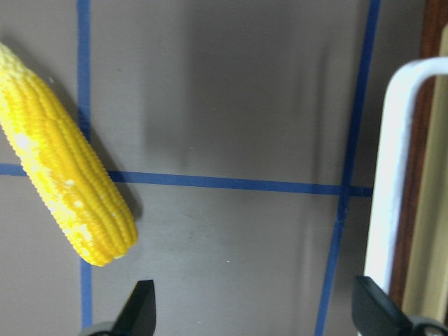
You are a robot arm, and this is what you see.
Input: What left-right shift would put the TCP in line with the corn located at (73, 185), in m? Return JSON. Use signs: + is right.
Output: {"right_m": -0.128}
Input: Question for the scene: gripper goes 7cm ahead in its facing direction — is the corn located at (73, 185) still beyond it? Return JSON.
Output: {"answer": true}
